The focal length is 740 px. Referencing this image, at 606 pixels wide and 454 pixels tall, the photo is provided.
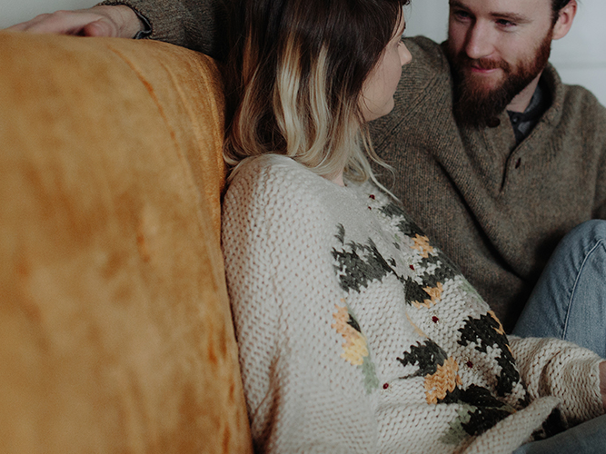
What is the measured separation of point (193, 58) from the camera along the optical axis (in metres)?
0.98

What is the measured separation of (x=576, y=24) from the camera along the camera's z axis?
252 cm

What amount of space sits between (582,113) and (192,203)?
45.5 inches

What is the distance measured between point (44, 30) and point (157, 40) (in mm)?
190

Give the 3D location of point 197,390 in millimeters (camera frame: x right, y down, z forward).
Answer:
(-81, 130, 635)

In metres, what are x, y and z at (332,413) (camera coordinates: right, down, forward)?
(0.03, 0.18, 0.76)

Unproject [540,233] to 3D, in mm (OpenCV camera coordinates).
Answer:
(497, 16, 1515)

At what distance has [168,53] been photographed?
0.89 m

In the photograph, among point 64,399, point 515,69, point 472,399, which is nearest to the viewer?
point 64,399

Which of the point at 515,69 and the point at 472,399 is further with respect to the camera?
the point at 515,69

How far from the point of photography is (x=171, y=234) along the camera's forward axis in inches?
25.9

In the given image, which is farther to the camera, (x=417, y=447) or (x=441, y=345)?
(x=441, y=345)

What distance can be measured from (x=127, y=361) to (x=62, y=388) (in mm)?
72

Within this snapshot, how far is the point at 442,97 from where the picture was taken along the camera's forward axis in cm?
153

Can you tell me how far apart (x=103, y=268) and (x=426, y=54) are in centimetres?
117

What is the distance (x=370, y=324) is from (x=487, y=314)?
0.30 m

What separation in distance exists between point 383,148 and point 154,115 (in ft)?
2.84

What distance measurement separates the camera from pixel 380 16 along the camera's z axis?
41.8 inches

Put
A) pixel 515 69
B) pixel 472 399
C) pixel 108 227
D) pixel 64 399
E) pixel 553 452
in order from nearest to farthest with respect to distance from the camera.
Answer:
pixel 64 399
pixel 108 227
pixel 553 452
pixel 472 399
pixel 515 69

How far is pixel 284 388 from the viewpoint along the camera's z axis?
75 centimetres

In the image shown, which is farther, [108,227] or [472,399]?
[472,399]

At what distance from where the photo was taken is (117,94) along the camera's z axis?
0.65 m

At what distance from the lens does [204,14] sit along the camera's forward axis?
46.8 inches
